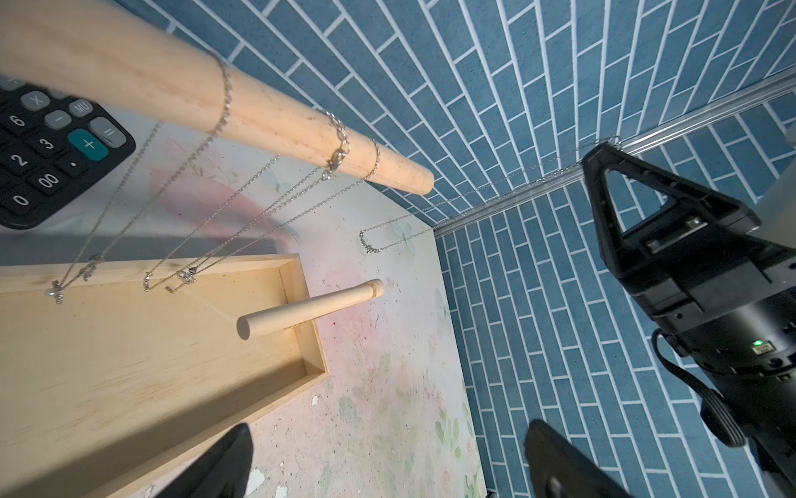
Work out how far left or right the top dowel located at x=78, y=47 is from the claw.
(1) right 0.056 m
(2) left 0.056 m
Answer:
2
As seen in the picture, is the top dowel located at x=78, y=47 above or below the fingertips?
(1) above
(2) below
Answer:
1
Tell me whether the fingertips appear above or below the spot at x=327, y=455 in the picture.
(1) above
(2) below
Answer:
1
